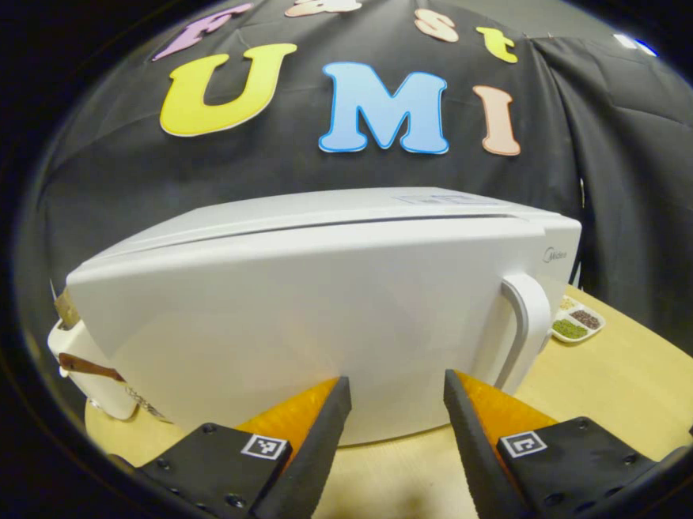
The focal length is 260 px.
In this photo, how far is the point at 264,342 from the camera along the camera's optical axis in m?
0.13

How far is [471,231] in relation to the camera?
4.92 inches

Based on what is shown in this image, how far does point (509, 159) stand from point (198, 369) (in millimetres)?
946

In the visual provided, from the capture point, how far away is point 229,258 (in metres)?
0.11

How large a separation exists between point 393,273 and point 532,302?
0.287ft

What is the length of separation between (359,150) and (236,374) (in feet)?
1.92

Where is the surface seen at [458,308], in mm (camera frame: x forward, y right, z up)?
(138, 66, -34)

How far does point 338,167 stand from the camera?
569mm

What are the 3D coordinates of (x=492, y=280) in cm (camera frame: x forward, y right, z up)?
(13.5, 8.9, -1.5)

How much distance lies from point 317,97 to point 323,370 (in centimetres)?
63.5

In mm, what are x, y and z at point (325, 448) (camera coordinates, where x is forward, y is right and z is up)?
(78, -14, -90)

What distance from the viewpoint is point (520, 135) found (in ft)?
2.06

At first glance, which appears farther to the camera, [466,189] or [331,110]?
[466,189]

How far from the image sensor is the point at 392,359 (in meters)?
0.14

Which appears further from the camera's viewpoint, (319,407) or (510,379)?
(510,379)

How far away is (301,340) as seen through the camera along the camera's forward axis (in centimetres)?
12.9

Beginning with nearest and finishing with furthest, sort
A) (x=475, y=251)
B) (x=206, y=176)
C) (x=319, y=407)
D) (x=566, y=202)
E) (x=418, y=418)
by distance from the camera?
(x=319, y=407) < (x=475, y=251) < (x=418, y=418) < (x=206, y=176) < (x=566, y=202)

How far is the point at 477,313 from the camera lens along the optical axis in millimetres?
142

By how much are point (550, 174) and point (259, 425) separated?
104.6 centimetres

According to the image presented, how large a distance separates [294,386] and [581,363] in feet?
1.41

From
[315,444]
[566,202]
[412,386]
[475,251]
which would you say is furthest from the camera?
[566,202]

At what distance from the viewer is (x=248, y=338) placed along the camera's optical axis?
0.12 meters
